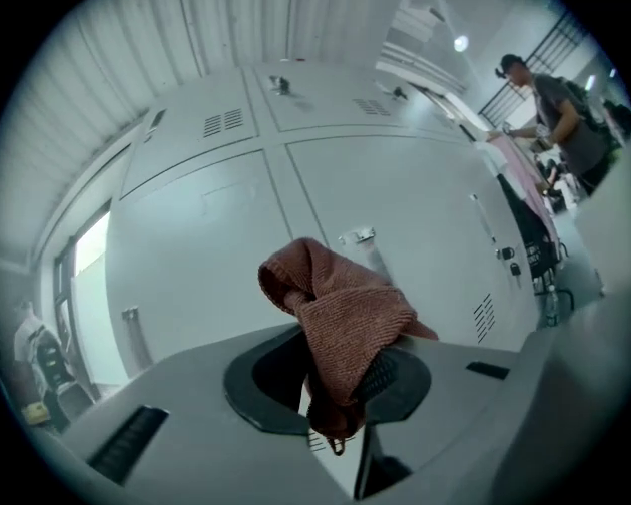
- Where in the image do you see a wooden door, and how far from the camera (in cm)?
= Not in frame.
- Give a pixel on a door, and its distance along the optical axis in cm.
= 408,216, 17 cm
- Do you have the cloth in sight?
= Yes.
